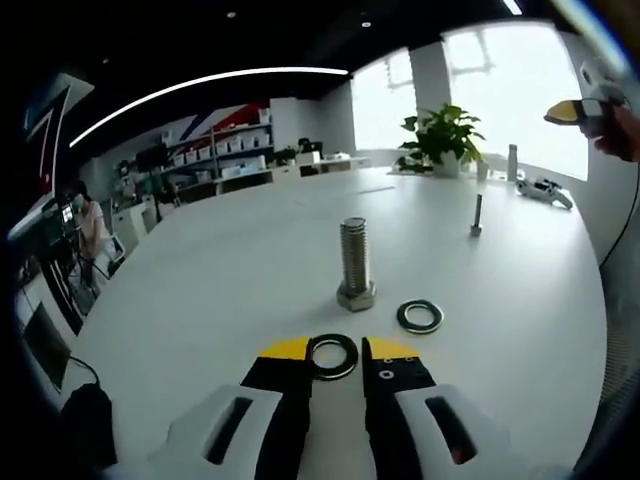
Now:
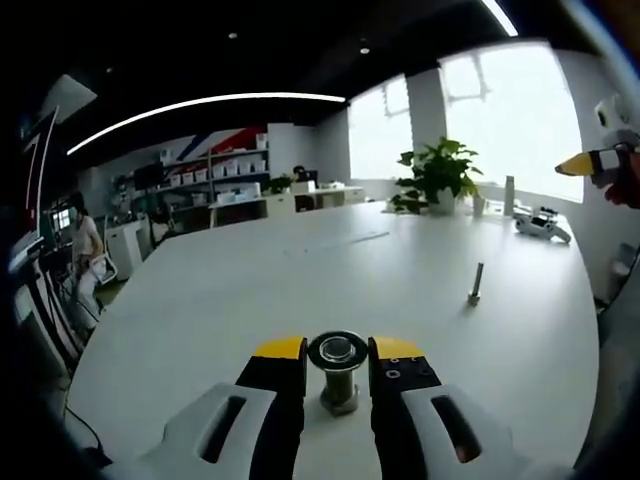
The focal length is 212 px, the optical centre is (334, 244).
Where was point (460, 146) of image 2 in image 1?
[462, 112]
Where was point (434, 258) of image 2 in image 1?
[437, 205]
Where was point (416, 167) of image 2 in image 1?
[420, 132]
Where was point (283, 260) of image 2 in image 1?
[292, 209]
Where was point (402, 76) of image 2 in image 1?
[405, 49]
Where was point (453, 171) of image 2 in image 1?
[456, 135]
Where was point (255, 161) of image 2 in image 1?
[259, 135]
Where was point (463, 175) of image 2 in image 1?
[465, 139]
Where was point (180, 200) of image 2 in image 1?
[184, 179]
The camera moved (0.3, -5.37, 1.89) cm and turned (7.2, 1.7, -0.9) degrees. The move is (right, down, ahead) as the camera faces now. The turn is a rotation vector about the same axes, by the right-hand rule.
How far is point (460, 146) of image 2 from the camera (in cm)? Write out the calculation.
In image 1: (462, 112)
Lens distortion: too large to triangulate
Depth ≈ 70.4 cm
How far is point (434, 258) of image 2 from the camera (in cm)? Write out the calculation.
In image 1: (437, 205)
Lens distortion: too large to triangulate
Depth ≈ 38.7 cm
